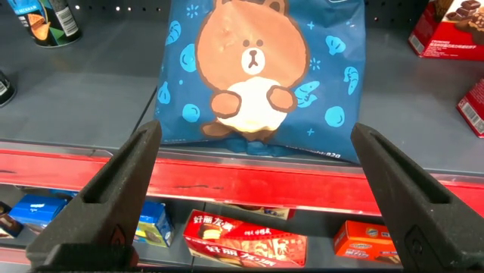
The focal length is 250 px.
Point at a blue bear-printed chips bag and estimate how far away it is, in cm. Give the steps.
Location: (262, 67)
Opposite edges: (162, 66), (361, 81)
Span in pixels = √((361 − 162)² + (81 − 66)²) = 200 px
Physical span ≈ 16.5 cm
Distance from the camera = focal length × physical span / span in pixels = 250 × 16.5 / 200 = 20.6 cm
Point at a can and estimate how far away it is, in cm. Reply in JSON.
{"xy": [46, 17], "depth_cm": 35.0}
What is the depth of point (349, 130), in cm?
20.1
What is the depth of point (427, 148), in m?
0.24
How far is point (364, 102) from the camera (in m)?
0.29
